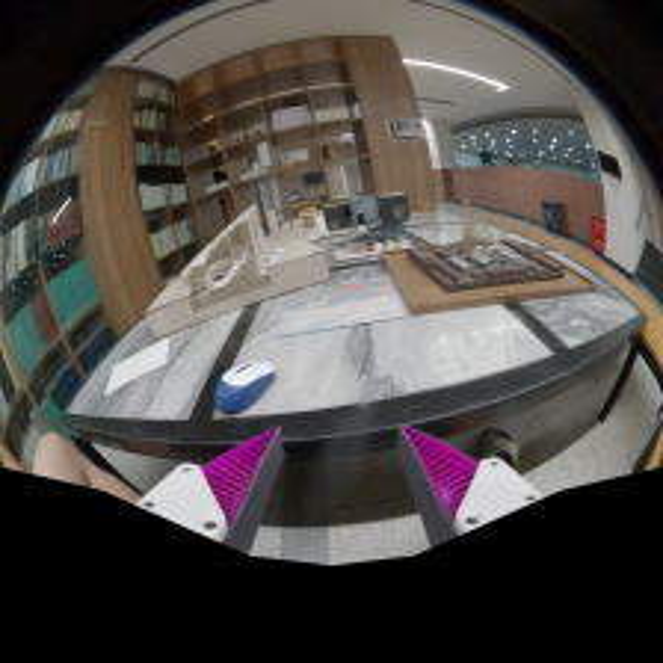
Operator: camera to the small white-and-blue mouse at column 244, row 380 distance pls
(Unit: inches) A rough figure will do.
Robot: Maybe 14 in.
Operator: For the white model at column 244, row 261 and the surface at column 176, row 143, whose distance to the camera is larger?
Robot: the surface at column 176, row 143
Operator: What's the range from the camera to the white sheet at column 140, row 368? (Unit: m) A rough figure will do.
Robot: Roughly 0.49 m from the viewpoint.
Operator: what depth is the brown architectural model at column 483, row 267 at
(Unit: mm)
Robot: About 529 mm from the camera.
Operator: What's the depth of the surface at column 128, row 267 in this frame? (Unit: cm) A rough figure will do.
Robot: I'd estimate 145 cm.
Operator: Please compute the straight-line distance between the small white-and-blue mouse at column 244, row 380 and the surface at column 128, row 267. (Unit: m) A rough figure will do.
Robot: 1.87 m
